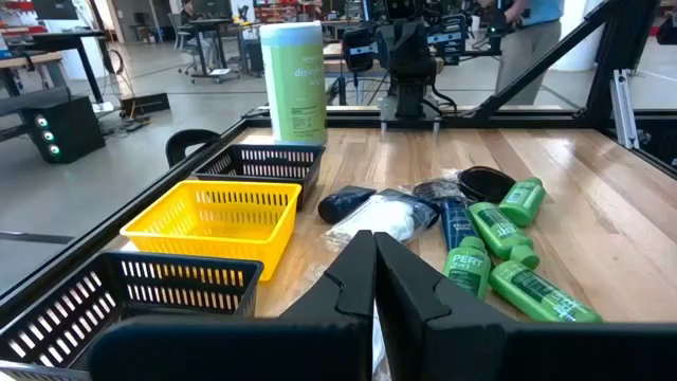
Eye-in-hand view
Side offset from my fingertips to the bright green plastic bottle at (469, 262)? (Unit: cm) Right 10.3cm.
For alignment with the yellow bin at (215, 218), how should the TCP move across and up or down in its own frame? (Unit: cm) Left 16.5cm / down 11.7cm.
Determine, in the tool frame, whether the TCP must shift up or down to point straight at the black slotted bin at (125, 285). Down.
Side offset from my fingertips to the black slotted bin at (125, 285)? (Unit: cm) Left 20.6cm.
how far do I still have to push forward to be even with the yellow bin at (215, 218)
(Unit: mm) 288mm.
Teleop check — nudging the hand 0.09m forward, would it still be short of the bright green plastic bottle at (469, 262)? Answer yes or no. Yes.
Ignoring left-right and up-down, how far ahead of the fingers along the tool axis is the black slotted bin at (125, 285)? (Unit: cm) 16.4cm.
